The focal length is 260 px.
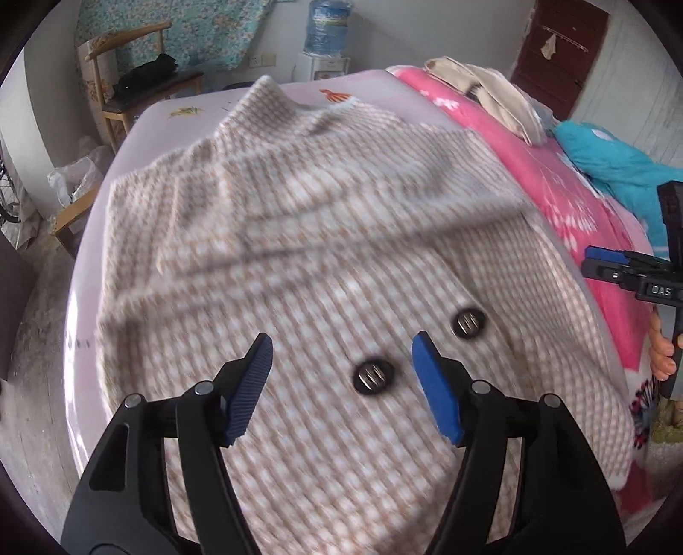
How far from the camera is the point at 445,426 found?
7.1 centimetres

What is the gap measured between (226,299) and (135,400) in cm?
11.5

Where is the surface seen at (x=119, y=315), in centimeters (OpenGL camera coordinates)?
(-16.7, -3.2, -14.0)

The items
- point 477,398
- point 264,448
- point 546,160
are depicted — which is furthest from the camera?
point 546,160

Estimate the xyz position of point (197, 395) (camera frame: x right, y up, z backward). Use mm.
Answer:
(-46, -39, -67)

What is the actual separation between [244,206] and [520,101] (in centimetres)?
66.8

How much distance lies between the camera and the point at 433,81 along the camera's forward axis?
18.78 inches

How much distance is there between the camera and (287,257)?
183 millimetres

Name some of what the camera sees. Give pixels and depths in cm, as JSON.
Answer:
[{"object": "bed", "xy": [141, 128], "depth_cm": 31.0}, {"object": "checked coat", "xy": [325, 222], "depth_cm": 18.6}]

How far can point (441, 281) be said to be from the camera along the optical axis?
19.4 cm

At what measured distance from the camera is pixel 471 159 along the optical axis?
0.300 meters

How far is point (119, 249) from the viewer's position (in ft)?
0.532

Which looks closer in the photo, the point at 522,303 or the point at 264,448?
the point at 264,448

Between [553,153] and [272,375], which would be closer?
[272,375]

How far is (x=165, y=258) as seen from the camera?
155 mm

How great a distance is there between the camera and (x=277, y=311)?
171 mm

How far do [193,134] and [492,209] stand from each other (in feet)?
1.324

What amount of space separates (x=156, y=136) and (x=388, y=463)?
494 millimetres
